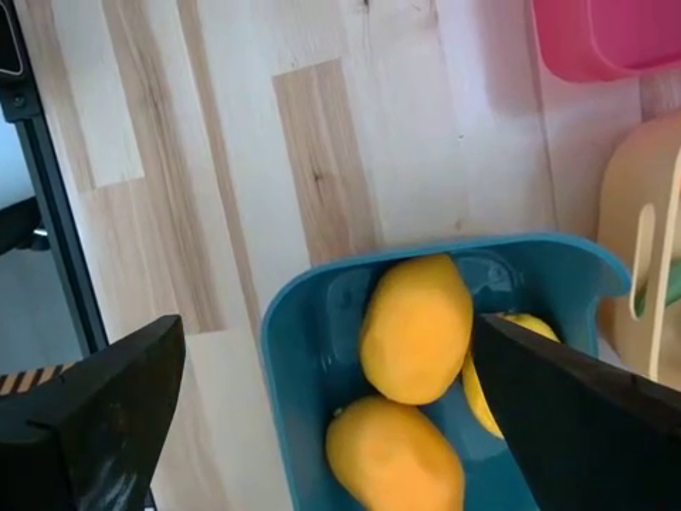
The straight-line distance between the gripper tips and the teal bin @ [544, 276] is 16.1 centimetres.
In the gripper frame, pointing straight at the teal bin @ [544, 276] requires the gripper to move down.
